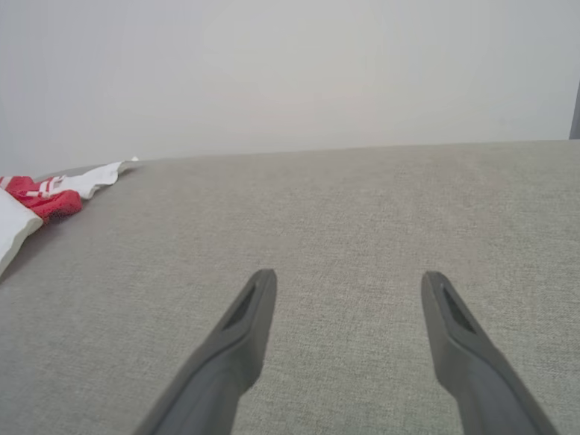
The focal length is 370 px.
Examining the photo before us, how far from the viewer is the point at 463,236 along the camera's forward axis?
23.6cm

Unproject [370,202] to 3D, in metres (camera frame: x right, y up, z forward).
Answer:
(0.066, 0.012, 0.298)

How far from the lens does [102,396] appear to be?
0.709 feet

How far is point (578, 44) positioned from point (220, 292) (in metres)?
0.561

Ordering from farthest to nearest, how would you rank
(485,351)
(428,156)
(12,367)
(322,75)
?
1. (322,75)
2. (428,156)
3. (12,367)
4. (485,351)

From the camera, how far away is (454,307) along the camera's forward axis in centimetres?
8.9

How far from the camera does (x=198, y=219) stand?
34.3 cm

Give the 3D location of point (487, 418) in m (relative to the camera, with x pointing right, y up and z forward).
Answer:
(0.037, -0.038, 0.064)

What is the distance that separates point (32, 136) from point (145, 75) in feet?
1.128

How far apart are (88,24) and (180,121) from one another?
21.5 cm

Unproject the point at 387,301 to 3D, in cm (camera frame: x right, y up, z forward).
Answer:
(5.6, -4.9, 21.0)

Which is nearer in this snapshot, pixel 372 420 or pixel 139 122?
pixel 372 420

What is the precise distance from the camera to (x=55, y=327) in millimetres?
273

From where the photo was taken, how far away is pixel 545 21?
0.448 meters

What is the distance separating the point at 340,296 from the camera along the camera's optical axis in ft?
0.728

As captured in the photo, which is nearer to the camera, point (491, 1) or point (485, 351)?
point (485, 351)

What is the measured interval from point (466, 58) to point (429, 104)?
0.278 ft

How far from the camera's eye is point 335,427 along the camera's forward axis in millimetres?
165

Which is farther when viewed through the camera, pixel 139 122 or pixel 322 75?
pixel 139 122

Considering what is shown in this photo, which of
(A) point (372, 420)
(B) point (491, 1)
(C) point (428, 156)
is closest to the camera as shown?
(A) point (372, 420)

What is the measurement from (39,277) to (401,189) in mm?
310

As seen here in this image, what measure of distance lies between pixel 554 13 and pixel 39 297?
2.135ft

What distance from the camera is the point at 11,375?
25.0 centimetres
